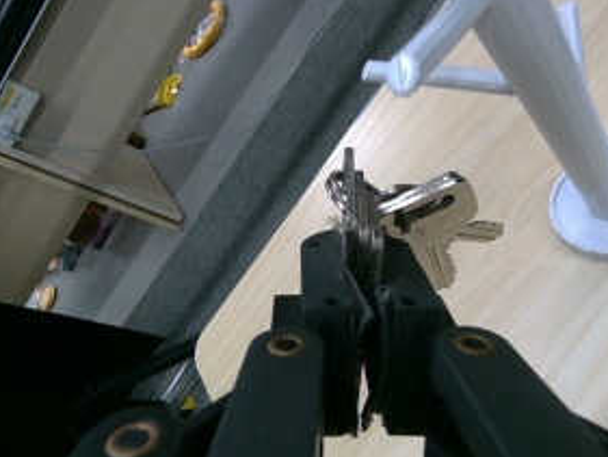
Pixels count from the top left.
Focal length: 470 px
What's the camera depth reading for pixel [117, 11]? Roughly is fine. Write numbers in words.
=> One hundred forty-one centimetres
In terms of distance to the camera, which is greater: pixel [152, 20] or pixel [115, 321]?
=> Pixel [115, 321]
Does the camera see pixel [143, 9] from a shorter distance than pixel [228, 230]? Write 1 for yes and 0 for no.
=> 1
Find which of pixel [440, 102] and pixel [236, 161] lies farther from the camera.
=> Pixel [236, 161]
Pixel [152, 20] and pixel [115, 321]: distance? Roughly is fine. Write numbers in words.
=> One hundred twenty-three centimetres
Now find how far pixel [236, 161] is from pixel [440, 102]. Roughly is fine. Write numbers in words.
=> One hundred forty-seven centimetres
